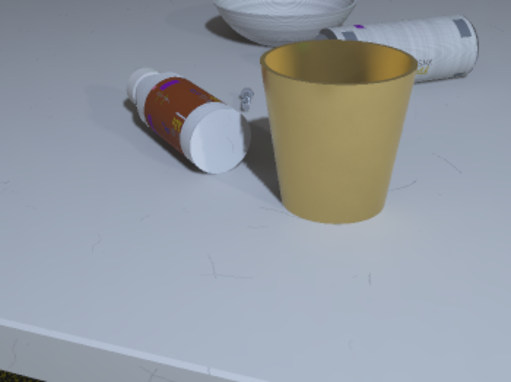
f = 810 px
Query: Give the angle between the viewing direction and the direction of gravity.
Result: ~64°
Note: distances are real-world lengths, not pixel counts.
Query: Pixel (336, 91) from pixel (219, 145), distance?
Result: ~4.8 inches
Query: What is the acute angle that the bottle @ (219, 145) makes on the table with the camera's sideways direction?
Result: ~60°
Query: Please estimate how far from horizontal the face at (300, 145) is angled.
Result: ~81°
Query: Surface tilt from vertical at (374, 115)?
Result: ~9°
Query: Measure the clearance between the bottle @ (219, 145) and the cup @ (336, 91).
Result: ~1.3 inches
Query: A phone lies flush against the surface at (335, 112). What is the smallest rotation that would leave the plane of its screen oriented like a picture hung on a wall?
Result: ~9°
